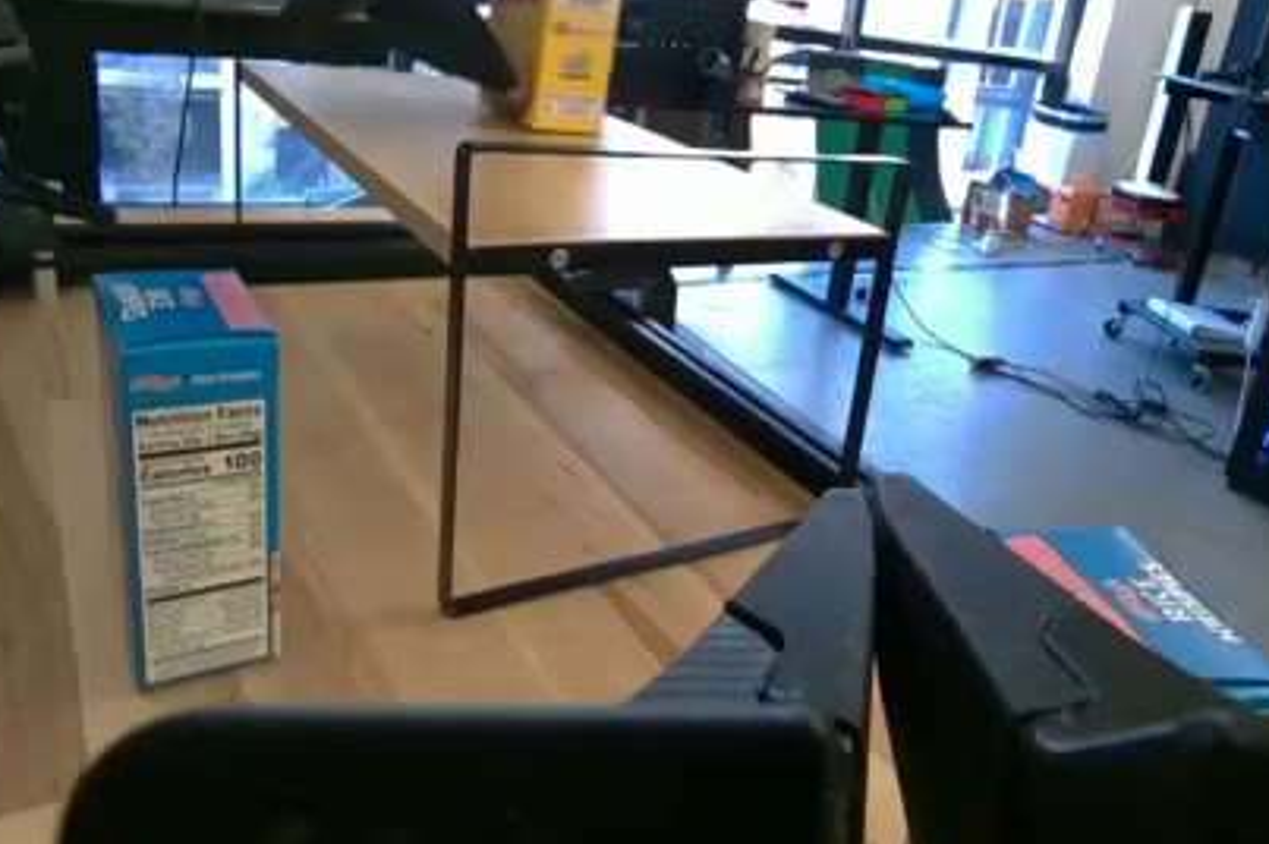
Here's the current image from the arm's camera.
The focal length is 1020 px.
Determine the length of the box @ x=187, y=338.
5.1 inches.
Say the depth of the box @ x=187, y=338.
11.9 inches.
